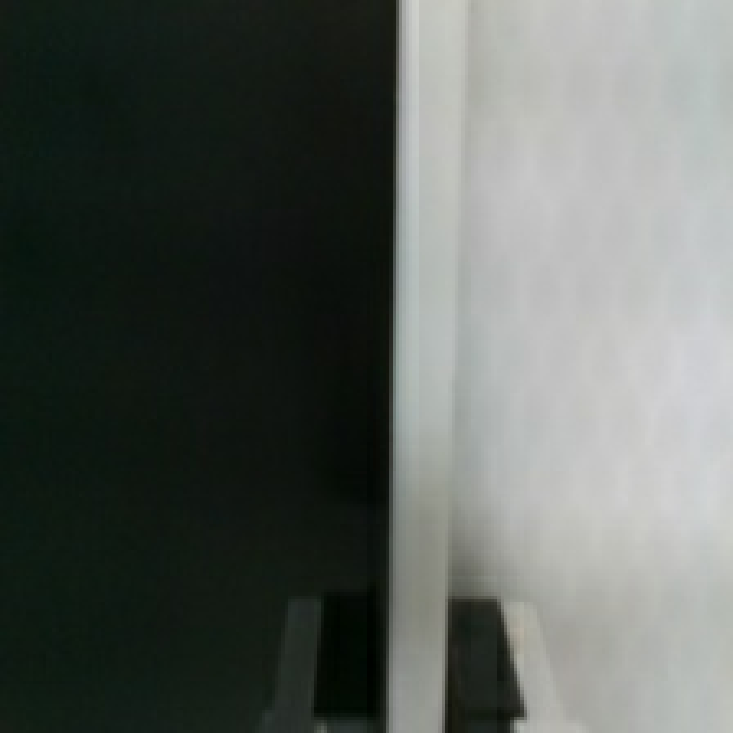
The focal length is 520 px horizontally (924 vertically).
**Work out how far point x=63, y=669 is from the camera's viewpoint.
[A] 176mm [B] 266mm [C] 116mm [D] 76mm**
[C] 116mm

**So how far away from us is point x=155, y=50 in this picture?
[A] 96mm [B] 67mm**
[A] 96mm

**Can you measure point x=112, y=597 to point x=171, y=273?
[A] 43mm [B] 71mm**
[A] 43mm

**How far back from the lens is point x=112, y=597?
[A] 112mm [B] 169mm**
[A] 112mm

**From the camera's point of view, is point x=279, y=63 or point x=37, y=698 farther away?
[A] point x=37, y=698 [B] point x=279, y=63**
[A] point x=37, y=698

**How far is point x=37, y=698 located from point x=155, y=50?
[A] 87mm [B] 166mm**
[A] 87mm

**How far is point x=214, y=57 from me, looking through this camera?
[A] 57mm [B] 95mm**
[B] 95mm

